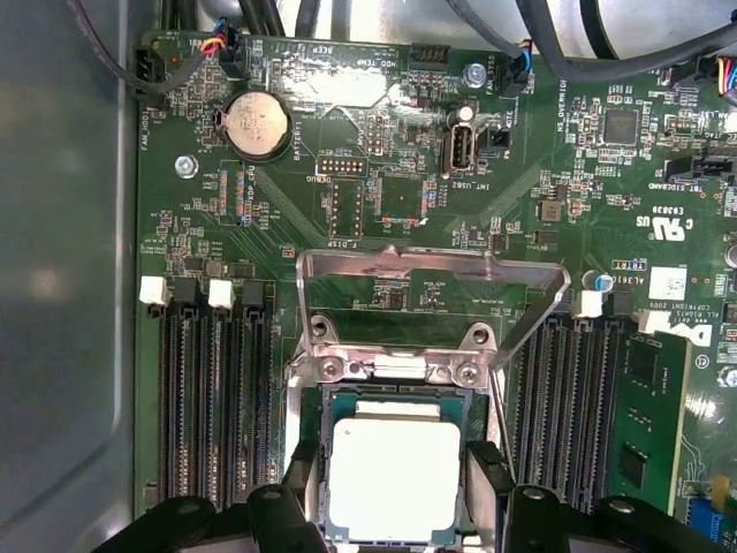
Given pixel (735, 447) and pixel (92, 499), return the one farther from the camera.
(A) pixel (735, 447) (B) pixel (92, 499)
A

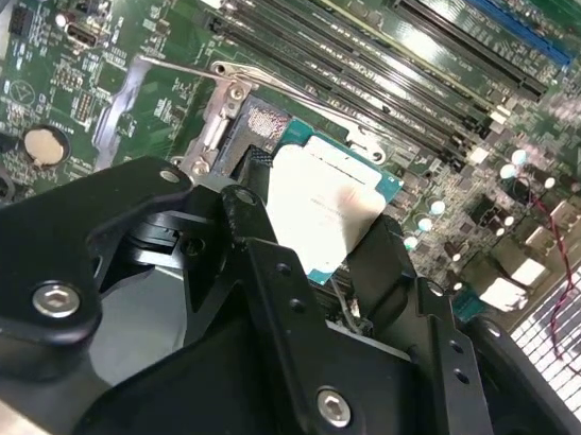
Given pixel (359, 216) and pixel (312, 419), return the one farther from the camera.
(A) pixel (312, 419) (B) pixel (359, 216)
B

